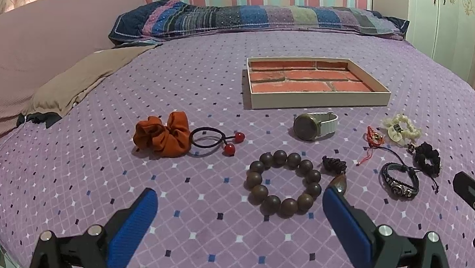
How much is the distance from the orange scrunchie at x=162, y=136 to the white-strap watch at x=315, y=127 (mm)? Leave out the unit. 230
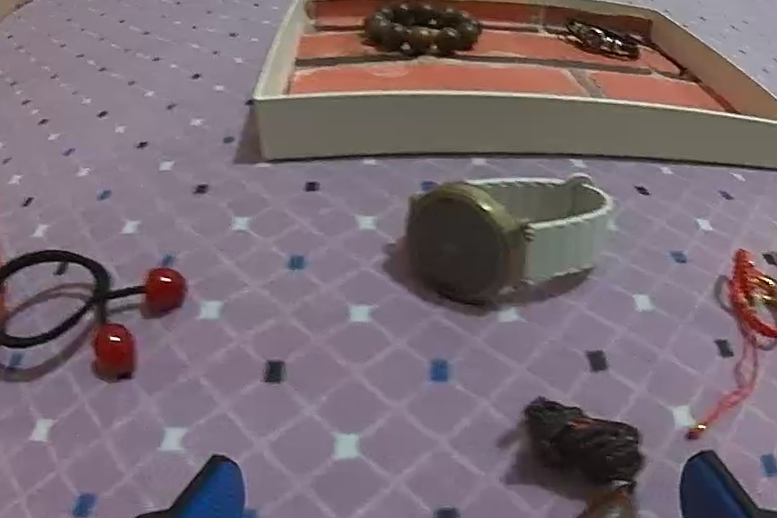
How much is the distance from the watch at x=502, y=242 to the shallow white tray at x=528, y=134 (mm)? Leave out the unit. 108
